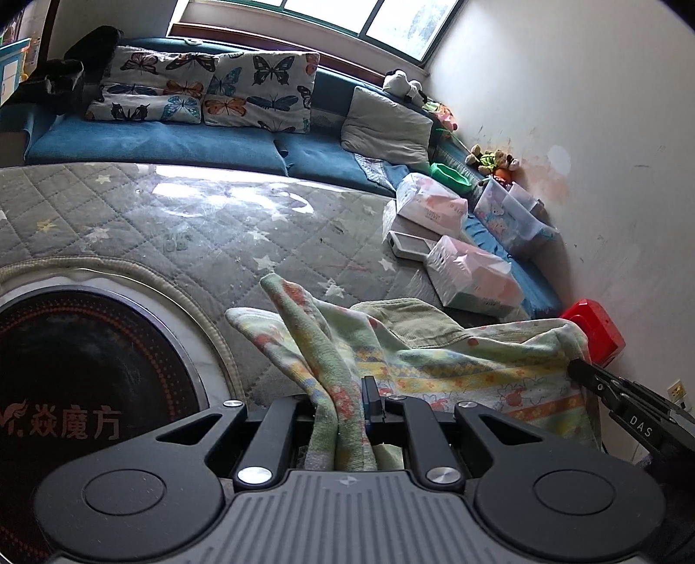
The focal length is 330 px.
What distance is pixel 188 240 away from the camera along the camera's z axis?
28.6 cm

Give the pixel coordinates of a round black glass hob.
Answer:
(87, 382)

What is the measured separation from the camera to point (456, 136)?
6.863ft

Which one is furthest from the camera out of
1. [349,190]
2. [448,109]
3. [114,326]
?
[448,109]

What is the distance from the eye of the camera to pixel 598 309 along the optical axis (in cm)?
115.6

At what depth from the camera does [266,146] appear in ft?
4.16

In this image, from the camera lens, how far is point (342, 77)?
61.48 inches

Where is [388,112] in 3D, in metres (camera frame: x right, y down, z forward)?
(0.233, -1.163, 1.684)

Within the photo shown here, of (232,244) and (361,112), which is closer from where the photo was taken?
(232,244)

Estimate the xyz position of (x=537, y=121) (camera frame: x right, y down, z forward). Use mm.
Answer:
(1164, -1142, 1516)

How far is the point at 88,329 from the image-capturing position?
0.19 metres

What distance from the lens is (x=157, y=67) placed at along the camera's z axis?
3.349 ft

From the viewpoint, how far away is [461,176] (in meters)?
1.81

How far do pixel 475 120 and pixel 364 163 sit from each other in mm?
1090

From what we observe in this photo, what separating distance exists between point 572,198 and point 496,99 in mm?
938

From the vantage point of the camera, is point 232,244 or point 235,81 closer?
point 232,244

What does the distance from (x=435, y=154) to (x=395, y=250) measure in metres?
1.94

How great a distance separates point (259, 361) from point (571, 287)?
5.770 feet
